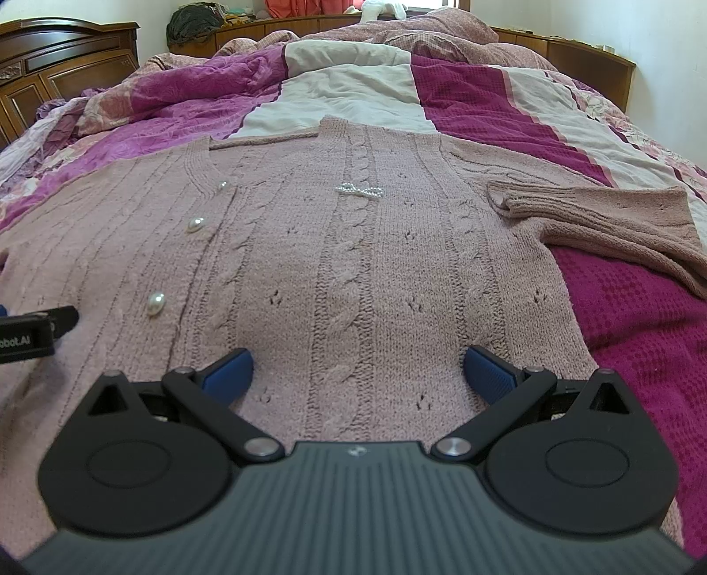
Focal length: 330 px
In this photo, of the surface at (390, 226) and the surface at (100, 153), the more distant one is the surface at (100, 153).
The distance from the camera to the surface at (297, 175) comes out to twenty-seven centimetres.
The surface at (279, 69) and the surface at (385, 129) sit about forty-five centimetres from each other.
